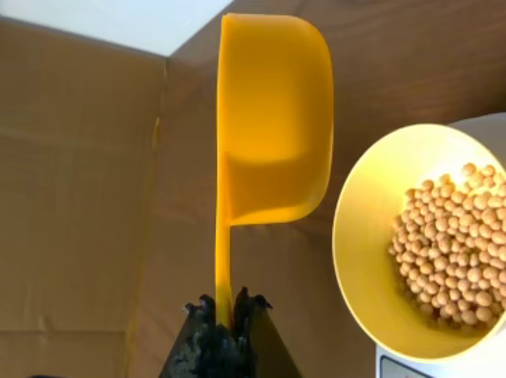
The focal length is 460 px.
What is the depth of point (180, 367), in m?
0.073
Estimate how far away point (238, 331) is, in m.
0.086
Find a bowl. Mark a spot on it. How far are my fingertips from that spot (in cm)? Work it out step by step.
Where the fingertips would meet: at (213, 343), depth ≈ 9.5 cm
Bowl: at (425, 151), depth ≈ 25.4 cm
Forward = object depth − fingertip depth = 25.4 − 9.5 = 15.9 cm
Right of the fingertips ≈ 11.8 cm
Down from the fingertips ≈ -4.9 cm
Straight-line distance = √(forward² + right² + down²) = √(15.9² + 11.8² + (-4.9)²) = 20.4 cm
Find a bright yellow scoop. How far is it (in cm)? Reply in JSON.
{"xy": [276, 80], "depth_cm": 11.0}
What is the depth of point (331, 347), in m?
0.396
